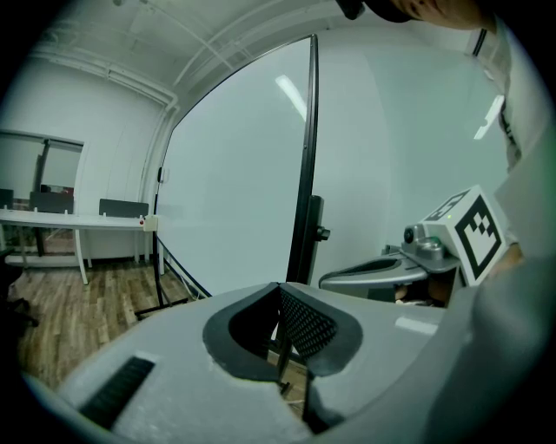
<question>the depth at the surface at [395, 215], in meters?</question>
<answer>0.503 meters.</answer>
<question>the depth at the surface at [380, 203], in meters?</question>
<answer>0.531 meters.</answer>
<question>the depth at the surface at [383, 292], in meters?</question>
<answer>0.086 meters.</answer>
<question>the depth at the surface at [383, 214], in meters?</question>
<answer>0.527 meters.</answer>
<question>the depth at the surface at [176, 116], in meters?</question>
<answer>1.776 meters.</answer>
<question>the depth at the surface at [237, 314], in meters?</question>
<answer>0.065 meters.</answer>
